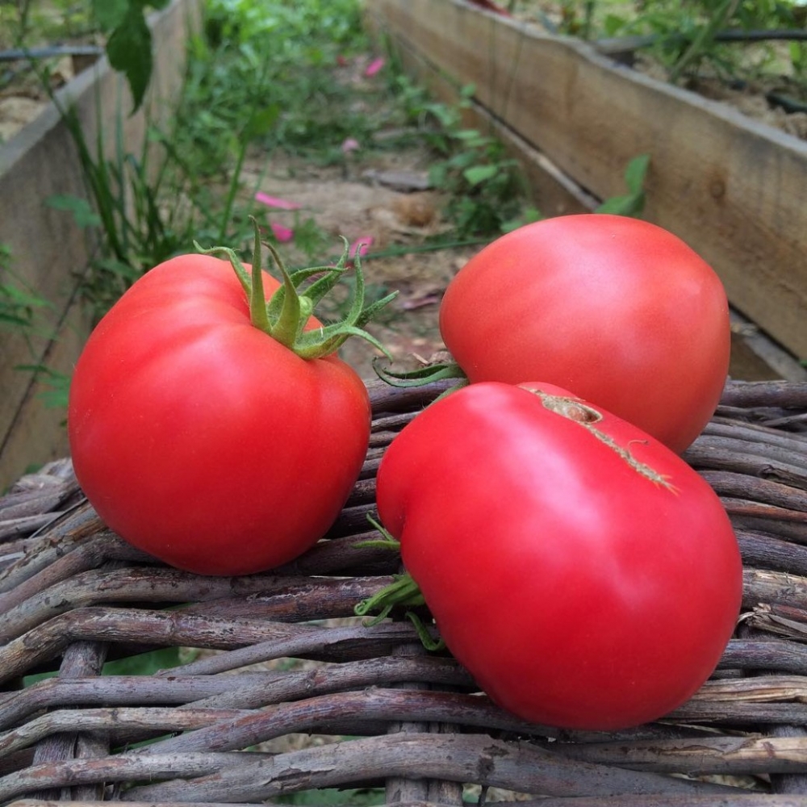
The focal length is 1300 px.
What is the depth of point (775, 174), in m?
0.61
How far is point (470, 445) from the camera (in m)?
0.33
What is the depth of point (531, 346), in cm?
38.0
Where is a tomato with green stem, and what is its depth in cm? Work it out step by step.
Pixel: (561, 553)
Opposite edges: (406, 427), (706, 679)
Apparent size = sqrt((706 - 406)^2 + (679 - 427)^2) = 392 px
Physical size ≈ 9.5 cm
Distance = focal length * physical size / apparent size = 1300 * 9.5 / 392 = 31.5 cm
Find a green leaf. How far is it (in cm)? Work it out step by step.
Pixel: (132, 52)
Opposite edges: (129, 6), (136, 110)
Apparent size = sqrt((136 - 129)^2 + (110 - 6)^2) = 104 px
Physical size ≈ 5.1 cm
Distance = focal length * physical size / apparent size = 1300 * 5.1 / 104 = 63.7 cm
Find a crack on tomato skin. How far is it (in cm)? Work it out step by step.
Pixel: (588, 422)
Opposite edges: (524, 386), (677, 491)
Apparent size = sqrt((677 - 524)^2 + (491 - 386)^2) = 186 px
Physical size ≈ 4.9 cm
Distance = focal length * physical size / apparent size = 1300 * 4.9 / 186 = 34.2 cm
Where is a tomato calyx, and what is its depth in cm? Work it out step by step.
Pixel: (302, 301)
Opposite edges: (194, 244), (390, 357)
Apparent size = sqrt((390 - 194)^2 + (357 - 244)^2) = 226 px
Physical size ≈ 6.4 cm
Distance = focal length * physical size / apparent size = 1300 * 6.4 / 226 = 36.8 cm
